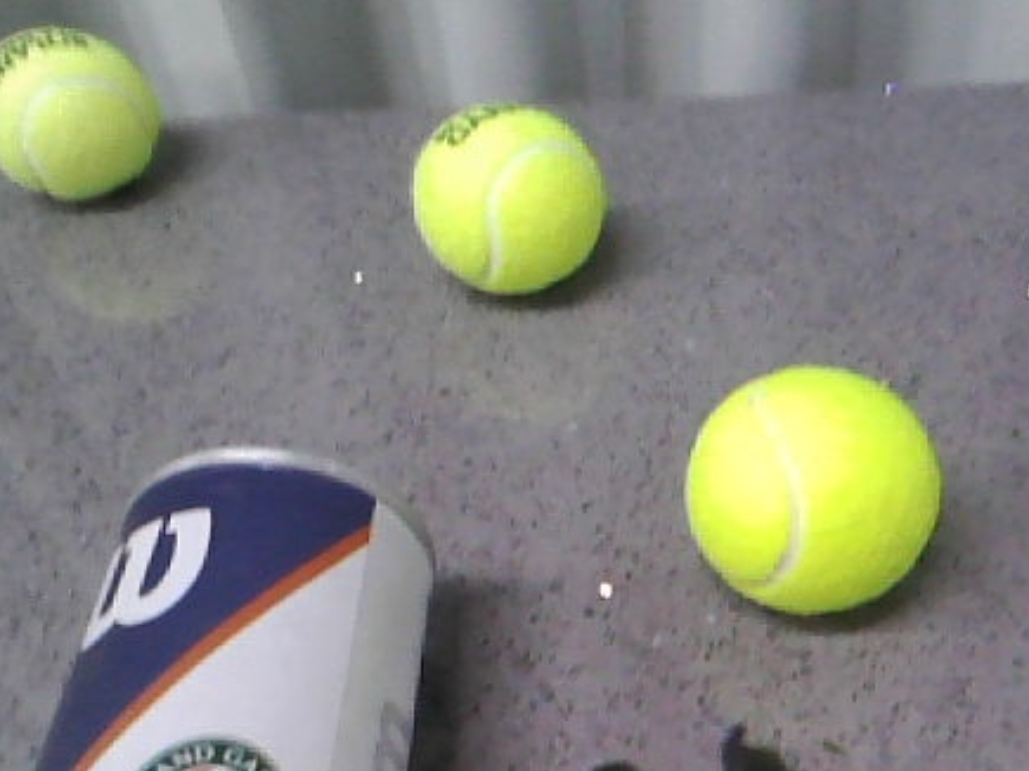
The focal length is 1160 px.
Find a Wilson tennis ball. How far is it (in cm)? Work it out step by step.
Pixel: (65, 107)
Edges: (38, 189), (89, 36)
Size in the image = sqrt((89 - 38)^2 + (189 - 36)^2) = 161 px
Physical size ≈ 6.3 cm
Distance = focal length * physical size / size in the image = 1160 * 6.3 / 161 = 45.4 cm
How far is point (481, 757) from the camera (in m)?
0.297
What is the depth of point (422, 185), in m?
0.406
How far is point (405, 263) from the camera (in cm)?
45.2
